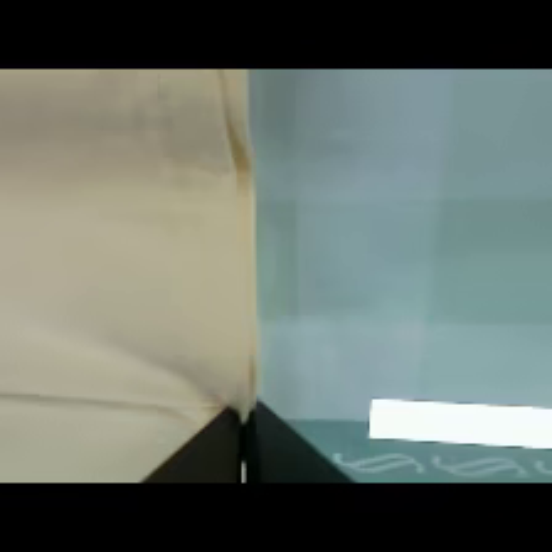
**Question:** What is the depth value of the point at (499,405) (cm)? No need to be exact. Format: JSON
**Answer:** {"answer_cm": 20}

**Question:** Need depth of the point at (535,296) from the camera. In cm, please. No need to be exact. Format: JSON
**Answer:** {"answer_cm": 18}

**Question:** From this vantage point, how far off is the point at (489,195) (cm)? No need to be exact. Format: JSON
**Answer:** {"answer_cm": 16}

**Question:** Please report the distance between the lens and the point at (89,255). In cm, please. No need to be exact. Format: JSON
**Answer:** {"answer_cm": 19}

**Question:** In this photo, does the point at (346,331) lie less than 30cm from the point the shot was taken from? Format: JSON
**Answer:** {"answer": true}

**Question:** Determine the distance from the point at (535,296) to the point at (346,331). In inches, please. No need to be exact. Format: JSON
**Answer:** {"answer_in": 2}

